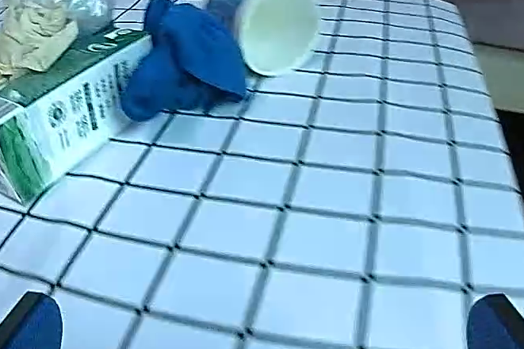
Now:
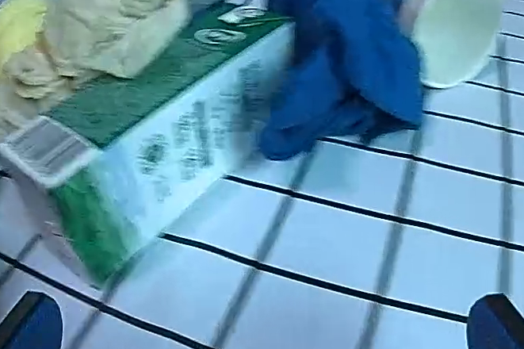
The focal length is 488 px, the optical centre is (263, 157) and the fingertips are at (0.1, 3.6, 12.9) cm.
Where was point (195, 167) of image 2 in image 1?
[87, 128]
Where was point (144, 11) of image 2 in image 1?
[52, 32]
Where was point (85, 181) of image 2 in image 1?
[15, 124]
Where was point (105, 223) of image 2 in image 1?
[27, 155]
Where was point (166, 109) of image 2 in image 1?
[65, 86]
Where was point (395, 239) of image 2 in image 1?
[216, 165]
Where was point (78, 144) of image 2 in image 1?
[12, 105]
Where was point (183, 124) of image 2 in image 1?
[76, 98]
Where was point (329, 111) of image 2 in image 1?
[174, 90]
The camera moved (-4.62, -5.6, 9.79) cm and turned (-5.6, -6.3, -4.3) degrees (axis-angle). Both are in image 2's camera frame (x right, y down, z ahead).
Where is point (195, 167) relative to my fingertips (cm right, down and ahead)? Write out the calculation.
Same point in image 1: (87, 128)
Lens distortion: small
With the camera's turn undone = (87, 128) rotated by (5.6, 6.3, 4.3) degrees = (148, 71)
Disparity in y = 71 − 167 = -96 px
Pixels from centre = 71 − 157 = -86 px
Depth = (focal length × move down − pixels from centre × move ahead) ÷ disparity = (488 × (-5.6) − (-86) × 9.79) ÷ (-96) = (-2732.8 − (-841.94)) ÷ (-96) = -1890.86 ÷ (-96) = 19.7 cm
Right of the camera = (x − centre x) × depth ÷ focal length = (195 − 263) × 19.7 ÷ 488 = -2.7 cm
Down from the camera = (y − centre y) × depth ÷ focal length = (167 − 157) × 19.7 ÷ 488 = 0.4 cm
From the fingertips = (right, down, depth) − fingertips = (-2.7, 0.4, 19.7) − (0.1, 3.6, 12.9) = (-2.8, -3.2, 6.8) cm
Would the fingertips close on that exact spot? no
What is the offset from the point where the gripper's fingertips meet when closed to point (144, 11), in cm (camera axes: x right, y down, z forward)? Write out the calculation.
Same point in image 1: (52, 32)
Lens distortion: too large to triangulate
Depth ≈ 17.5 cm
Right of the camera ≈ -4.5 cm
Down from the camera ≈ -5.5 cm
From the fingertips = (right, down, depth) − fingertips = (-4.5, -5.5, 17.5) − (0.1, 3.6, 12.9) = (-4.6, -9.1, 4.6) cm
Would the fingertips close on that exact spot? no
